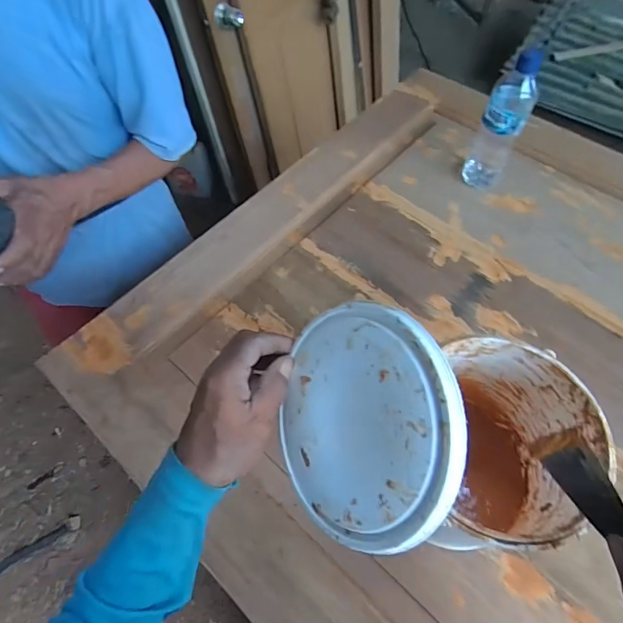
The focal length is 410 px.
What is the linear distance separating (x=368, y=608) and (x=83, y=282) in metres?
0.733

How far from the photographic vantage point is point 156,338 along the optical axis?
62.7 centimetres

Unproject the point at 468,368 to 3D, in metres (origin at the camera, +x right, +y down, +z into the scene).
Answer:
(0.176, 0.063, 0.463)

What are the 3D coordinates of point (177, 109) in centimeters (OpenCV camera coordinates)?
(-21.6, -32.5, 66.5)

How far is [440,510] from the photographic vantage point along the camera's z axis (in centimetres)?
24.5

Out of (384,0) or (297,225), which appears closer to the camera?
(297,225)

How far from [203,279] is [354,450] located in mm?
463

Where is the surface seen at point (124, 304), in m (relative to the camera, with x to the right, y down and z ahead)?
(-0.297, -0.011, 0.657)

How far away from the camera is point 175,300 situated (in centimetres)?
66.2

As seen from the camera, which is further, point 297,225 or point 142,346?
point 297,225

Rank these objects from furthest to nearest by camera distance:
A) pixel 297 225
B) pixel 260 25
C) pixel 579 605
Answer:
pixel 260 25 > pixel 297 225 > pixel 579 605

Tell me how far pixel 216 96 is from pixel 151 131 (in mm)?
1097

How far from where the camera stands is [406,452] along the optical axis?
0.857 feet

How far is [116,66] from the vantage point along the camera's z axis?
22.58 inches

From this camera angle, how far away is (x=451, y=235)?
2.342 ft

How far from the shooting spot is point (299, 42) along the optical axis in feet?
5.382

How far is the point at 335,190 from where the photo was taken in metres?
0.783

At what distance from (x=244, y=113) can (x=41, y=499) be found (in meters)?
1.505

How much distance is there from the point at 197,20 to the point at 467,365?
5.009 feet

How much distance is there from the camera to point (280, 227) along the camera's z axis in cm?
73.6

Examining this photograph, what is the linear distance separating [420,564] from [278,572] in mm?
162

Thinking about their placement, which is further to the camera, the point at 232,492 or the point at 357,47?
the point at 357,47

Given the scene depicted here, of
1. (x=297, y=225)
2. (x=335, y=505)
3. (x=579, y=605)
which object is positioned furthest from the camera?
(x=297, y=225)
